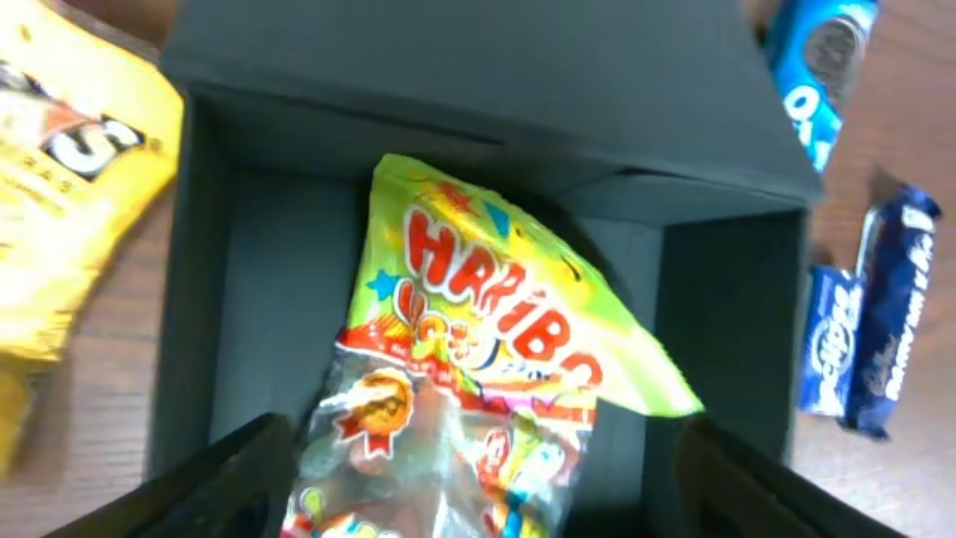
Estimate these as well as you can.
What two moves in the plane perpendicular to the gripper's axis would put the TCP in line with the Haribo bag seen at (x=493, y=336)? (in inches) right by 0.2 in and down by 1.0 in
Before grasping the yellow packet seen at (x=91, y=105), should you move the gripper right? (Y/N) N
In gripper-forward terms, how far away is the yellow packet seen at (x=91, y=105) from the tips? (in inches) 2.7 in
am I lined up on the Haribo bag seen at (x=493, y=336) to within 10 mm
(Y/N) N
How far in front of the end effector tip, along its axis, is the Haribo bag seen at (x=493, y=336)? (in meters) 0.074 m
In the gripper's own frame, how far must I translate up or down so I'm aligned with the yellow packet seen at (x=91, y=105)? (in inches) up by 2.1 in
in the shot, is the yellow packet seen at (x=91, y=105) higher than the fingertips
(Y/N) Y
